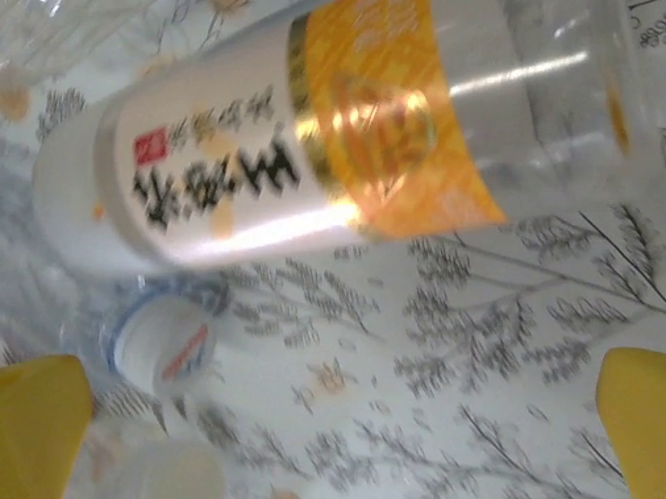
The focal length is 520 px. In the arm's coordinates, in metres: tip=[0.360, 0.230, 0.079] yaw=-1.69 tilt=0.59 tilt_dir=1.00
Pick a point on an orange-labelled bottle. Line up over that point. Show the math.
Orange-labelled bottle: at (308, 150)
Where the gripper would land: (456, 270)
Error right in the picture ≈ -0.009 m
Error up in the picture ≈ 0.041 m
Picture right, in the arm's axes = (cos(yaw), sin(yaw)) = (cos(-1.69), sin(-1.69)) = (-0.119, -0.993)
Picture up, in the arm's axes = (-sin(yaw), cos(yaw)) = (0.993, -0.119)
Move = error right × picture right + error up × picture up = -0.009 × (-0.119, -0.993) + 0.041 × (0.993, -0.119) = (0.042, 0.004) m
Goal = tip + move = (0.360, 0.230) + (0.042, 0.004) = (0.402, 0.234) m
Length of the move = √(0.042² + 0.004²) = 0.042 m
Lined up already (within 0.02 m)? 0.042 ≥ 0.02, so no
